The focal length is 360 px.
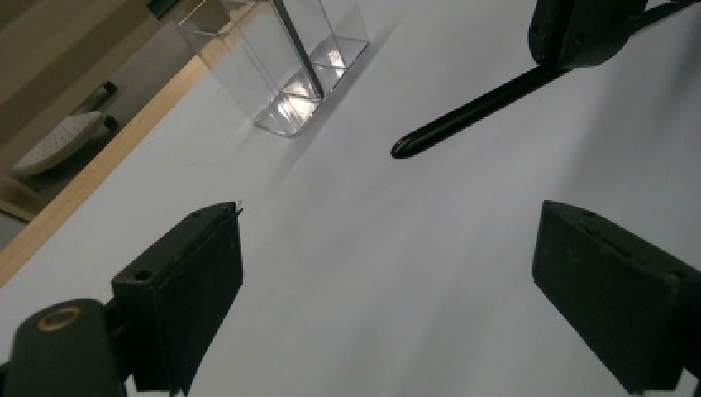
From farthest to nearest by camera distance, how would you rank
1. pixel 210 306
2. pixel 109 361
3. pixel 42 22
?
pixel 42 22 → pixel 210 306 → pixel 109 361

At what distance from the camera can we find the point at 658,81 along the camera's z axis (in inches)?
8.71

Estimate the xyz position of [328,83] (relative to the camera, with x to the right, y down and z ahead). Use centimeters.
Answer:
(-2.0, -10.0, 31.1)

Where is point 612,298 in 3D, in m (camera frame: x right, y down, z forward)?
(0.052, 0.020, 0.071)

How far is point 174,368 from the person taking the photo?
0.219 ft

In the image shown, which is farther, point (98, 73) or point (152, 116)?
point (98, 73)

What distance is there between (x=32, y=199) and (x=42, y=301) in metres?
1.438

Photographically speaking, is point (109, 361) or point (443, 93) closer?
point (109, 361)

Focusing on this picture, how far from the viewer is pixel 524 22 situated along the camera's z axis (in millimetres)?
288

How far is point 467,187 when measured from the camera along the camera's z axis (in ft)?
0.744

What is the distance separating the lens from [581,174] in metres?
0.207

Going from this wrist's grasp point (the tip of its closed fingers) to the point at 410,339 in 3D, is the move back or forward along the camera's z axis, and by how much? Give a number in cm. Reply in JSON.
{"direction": "forward", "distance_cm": 7.7}

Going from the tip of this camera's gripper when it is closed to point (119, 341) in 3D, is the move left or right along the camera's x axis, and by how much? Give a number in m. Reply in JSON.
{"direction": "left", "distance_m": 0.050}

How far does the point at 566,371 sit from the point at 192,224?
172 millimetres

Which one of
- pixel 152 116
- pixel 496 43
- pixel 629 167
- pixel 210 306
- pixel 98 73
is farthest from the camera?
pixel 98 73

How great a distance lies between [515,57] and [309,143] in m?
0.172

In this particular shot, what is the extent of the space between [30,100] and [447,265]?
140.8 cm

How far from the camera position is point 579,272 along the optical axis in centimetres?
8.0

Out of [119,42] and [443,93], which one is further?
[119,42]

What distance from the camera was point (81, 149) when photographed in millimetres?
1624

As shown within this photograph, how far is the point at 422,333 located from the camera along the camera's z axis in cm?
19.0

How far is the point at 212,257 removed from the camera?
8.0 centimetres

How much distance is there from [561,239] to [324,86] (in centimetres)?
25.9

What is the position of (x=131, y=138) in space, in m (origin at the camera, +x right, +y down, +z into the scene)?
(-0.263, -0.072, 0.426)

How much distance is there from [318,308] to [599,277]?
6.59 inches

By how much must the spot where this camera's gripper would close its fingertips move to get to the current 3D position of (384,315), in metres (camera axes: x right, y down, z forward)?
(0.009, 0.058, 0.088)

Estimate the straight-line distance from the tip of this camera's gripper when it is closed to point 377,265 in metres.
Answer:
0.110
